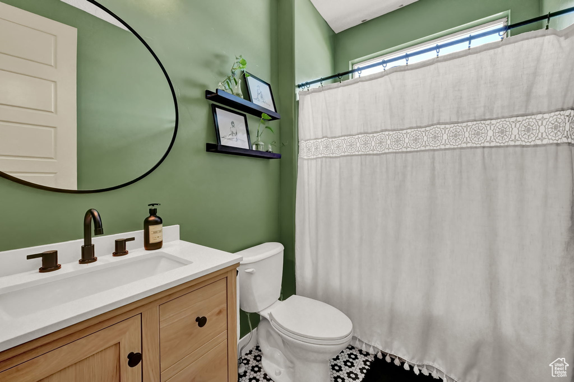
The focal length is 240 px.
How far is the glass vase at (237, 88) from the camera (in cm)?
152.1
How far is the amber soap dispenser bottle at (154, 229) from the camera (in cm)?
106.0
